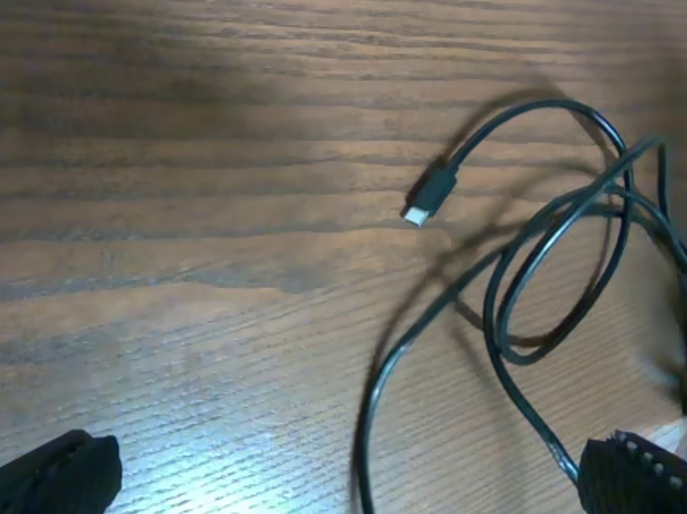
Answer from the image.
Does the hand's line of travel pass the plug at pixel (421, 209) at a distance of 10 millimeters or less? True or false?
false
How far to go forward till I'm level with the plug at pixel (421, 209)?
135 millimeters
